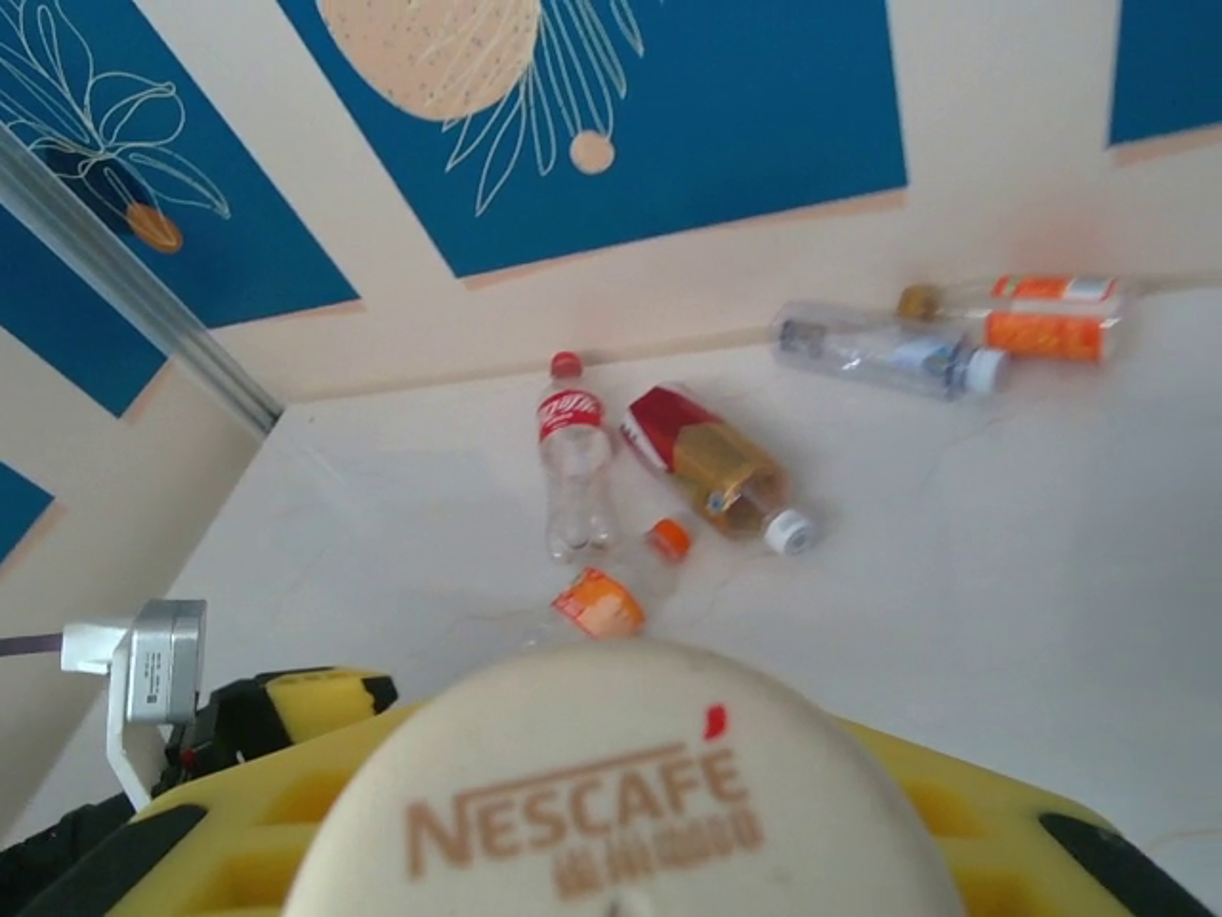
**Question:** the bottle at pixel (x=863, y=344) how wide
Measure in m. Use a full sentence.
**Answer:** A gripper closing on the bottle at pixel (x=863, y=344) needs an opening of about 0.052 meters.

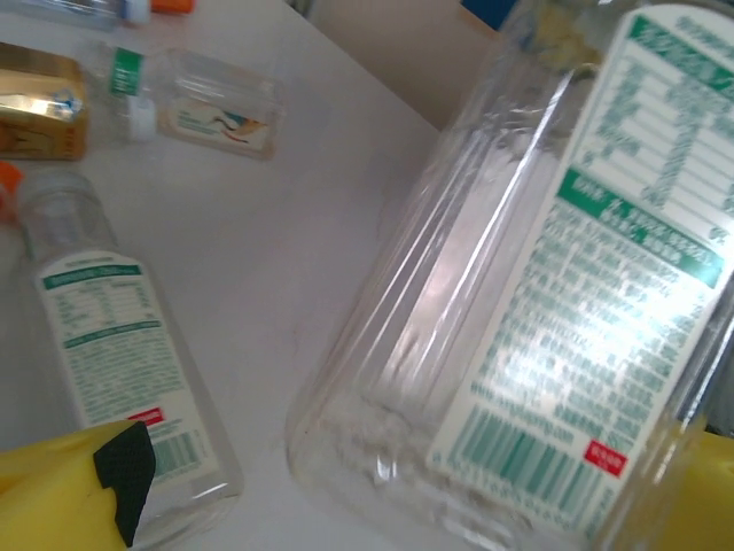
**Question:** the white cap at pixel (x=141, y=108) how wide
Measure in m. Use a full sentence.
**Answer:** A gripper closing on the white cap at pixel (x=141, y=108) needs an opening of about 0.018 meters.

